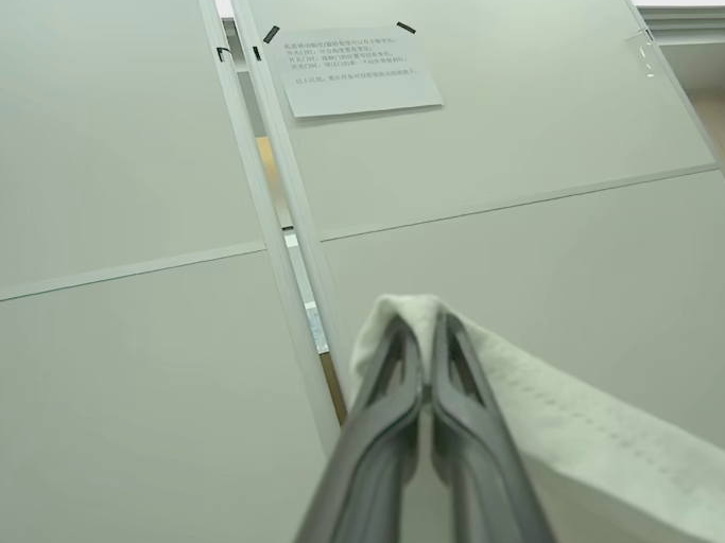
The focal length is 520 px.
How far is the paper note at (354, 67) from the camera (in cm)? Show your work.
Real size: about 33.4 cm
Edges: (271, 76), (426, 61)
Size in pixels = sqrt((426 - 271)^2 + (76 - 61)^2) = 156 px
Distance from the camera = focal length * real size / size in pixels = 520 * 33.4 / 156 = 111.3 cm
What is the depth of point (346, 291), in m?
0.868
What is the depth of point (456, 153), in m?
1.046
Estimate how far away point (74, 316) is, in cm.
72.9
